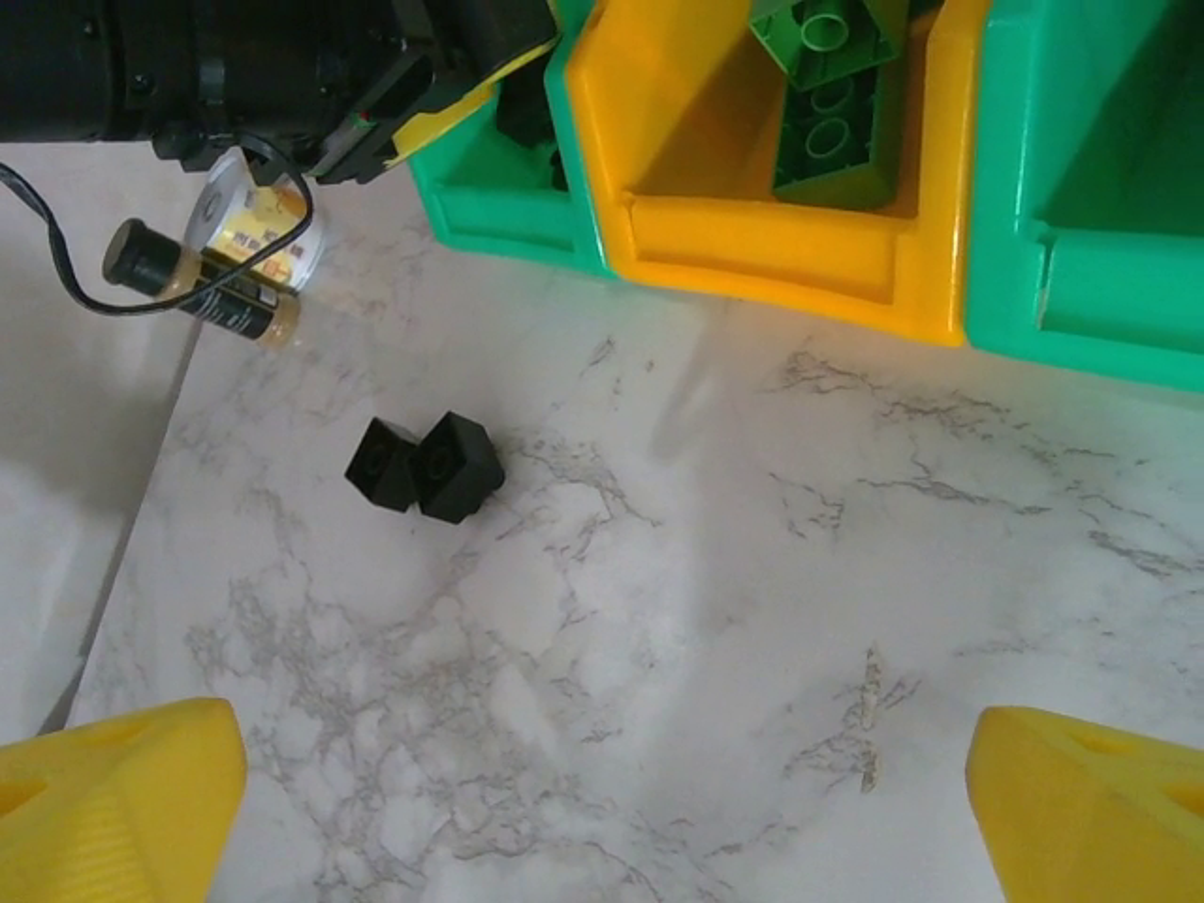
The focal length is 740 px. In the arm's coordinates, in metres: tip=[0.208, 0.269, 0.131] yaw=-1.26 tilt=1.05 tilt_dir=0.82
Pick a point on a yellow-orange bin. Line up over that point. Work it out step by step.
Yellow-orange bin: at (674, 89)
Going straight down, the gripper lands at: (928, 768)
Offset right in the image: about -0.028 m
Offset up in the image: about 0.202 m
Image right, in the arm's axes = (cos(yaw), sin(yaw)) = (cos(-1.26), sin(-1.26)) = (0.306, -0.952)
Image up, in the arm's axes = (-sin(yaw), cos(yaw)) = (0.952, 0.306)
Move = offset right * image right + offset up * image up = -0.028 * (0.306, -0.952) + 0.202 * (0.952, 0.306) = (0.184, 0.088) m
New position = tip + move = (0.208, 0.269) + (0.184, 0.088) = (0.392, 0.357) m
Length of the move = sqrt(0.184^2 + 0.088^2) = 0.204 m
Lined up before moving (within 0.02 m)? 0.204 >= 0.02, so no
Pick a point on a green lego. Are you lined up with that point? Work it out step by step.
Green lego: at (821, 38)
Going straight down, the gripper lands at: (928, 768)
Offset right in the image: about 0.019 m, ignoring height (the point only appears left of the landing spot because of the viewpoint)
Offset up in the image: about 0.188 m
Image right, in the arm's axes = (cos(yaw), sin(yaw)) = (cos(-1.26), sin(-1.26)) = (0.306, -0.952)
Image up, in the arm's axes = (-sin(yaw), cos(yaw)) = (0.952, 0.306)
Move = offset right * image right + offset up * image up = 0.019 * (0.306, -0.952) + 0.188 * (0.952, 0.306) = (0.185, 0.039) m
New position = tip + move = (0.208, 0.269) + (0.185, 0.039) = (0.393, 0.308) m
Length of the move = sqrt(0.185^2 + 0.039^2) = 0.189 m
Lined up (within 0.02 m)? 0.189 >= 0.02, so no
